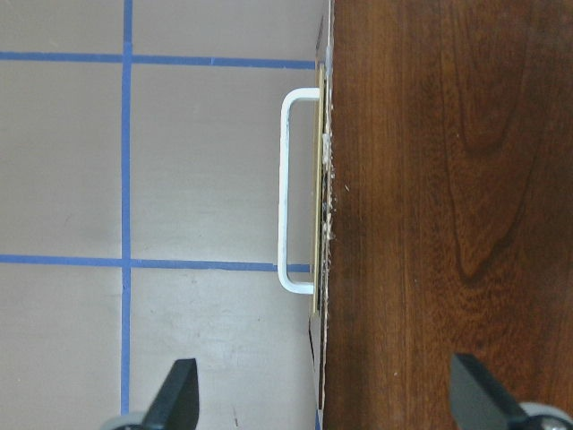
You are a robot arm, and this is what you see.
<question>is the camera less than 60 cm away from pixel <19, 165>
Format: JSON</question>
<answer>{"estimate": true}</answer>
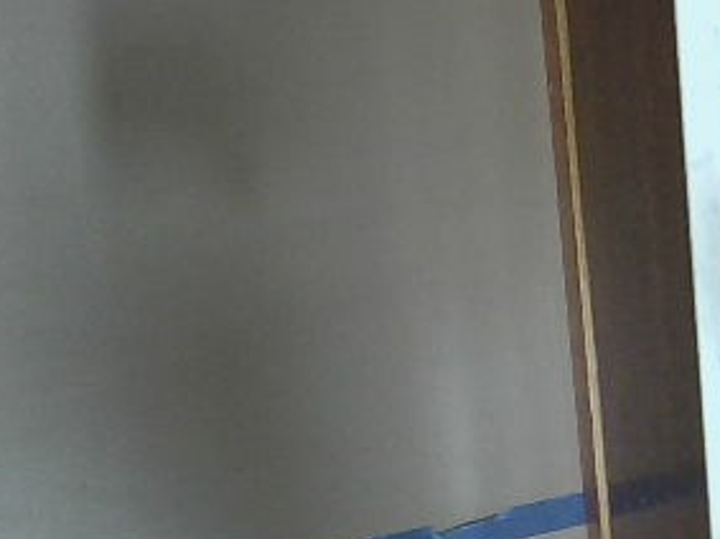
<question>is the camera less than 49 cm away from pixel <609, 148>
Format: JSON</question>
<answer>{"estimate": true}</answer>
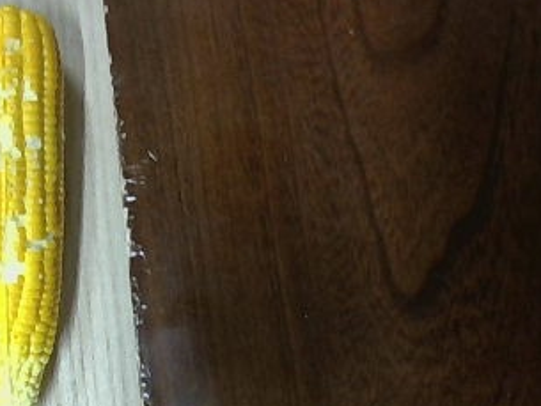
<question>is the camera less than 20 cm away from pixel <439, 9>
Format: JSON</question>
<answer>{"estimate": false}</answer>
